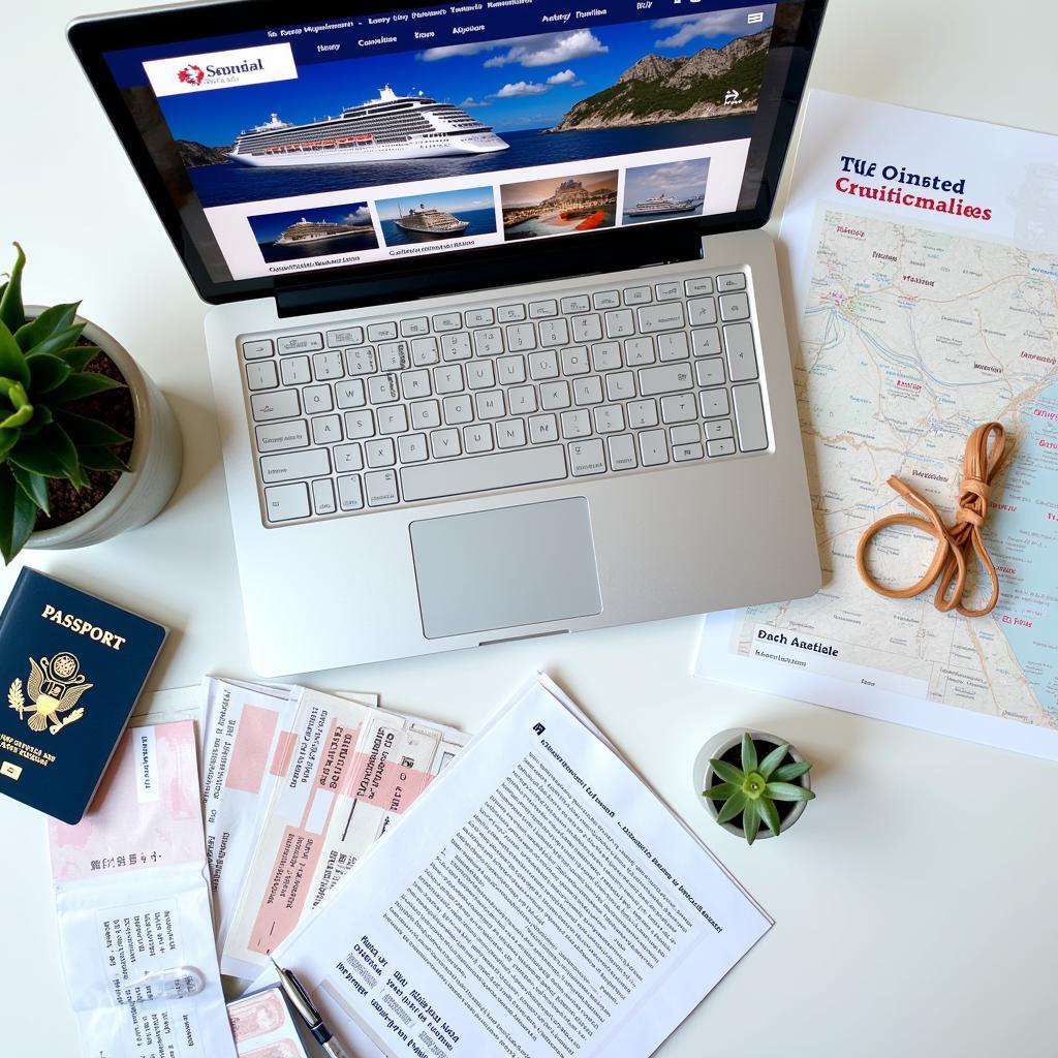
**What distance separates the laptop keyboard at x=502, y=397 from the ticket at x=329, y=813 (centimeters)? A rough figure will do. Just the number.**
26

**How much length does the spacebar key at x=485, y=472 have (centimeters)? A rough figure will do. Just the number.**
9

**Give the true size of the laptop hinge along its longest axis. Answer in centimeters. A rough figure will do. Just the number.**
24

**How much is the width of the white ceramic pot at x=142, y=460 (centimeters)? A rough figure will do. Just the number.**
11

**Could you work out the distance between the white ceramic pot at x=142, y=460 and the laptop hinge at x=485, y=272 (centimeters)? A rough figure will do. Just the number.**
21

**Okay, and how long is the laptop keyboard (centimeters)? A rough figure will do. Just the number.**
29

